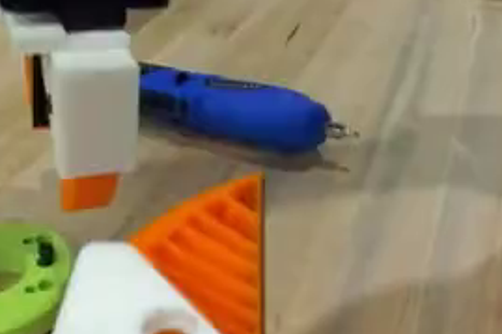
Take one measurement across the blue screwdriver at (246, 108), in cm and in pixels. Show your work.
Physical size ≈ 4.5 cm
Edges: (241, 143), (251, 82)
Apparent size = √((251 - 241)² + (143 - 82)²) = 62 px
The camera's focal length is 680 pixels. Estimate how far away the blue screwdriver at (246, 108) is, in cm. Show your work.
Depth = focal length × physical size / apparent size = 680 × 4.5 / 62 = 49.4 cm
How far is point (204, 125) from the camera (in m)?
0.508
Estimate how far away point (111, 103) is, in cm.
30.3
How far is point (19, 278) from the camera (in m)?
0.386
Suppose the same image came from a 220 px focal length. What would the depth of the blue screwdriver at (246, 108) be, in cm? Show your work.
Depth = focal length × physical size / apparent size = 220 × 4.5 / 62 = 16.0 cm
